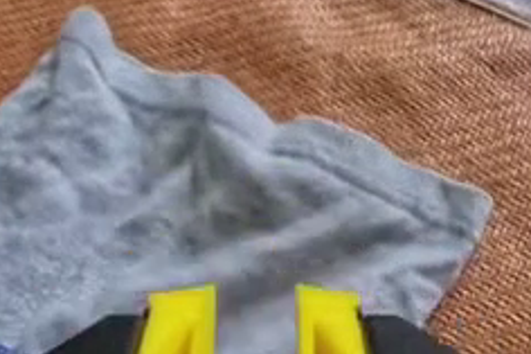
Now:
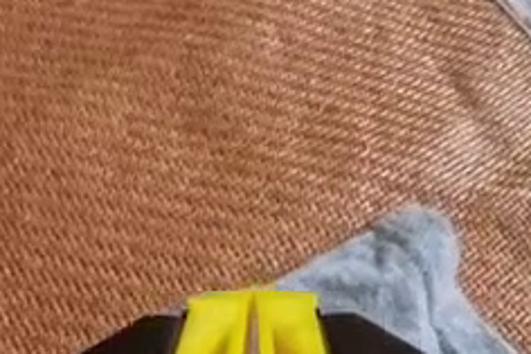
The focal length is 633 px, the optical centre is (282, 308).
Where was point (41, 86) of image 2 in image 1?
out of view
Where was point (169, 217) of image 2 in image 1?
out of view
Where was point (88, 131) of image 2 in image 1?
out of view
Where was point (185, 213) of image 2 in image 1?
out of view
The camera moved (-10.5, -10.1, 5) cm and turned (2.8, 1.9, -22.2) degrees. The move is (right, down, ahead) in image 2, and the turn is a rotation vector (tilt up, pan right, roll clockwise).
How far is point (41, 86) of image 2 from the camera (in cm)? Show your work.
In image 1: out of view, so can't triangulate
Depth by eye: about 28.8 cm
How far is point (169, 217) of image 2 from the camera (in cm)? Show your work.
In image 1: out of view, so can't triangulate
Depth by eye: about 27.4 cm
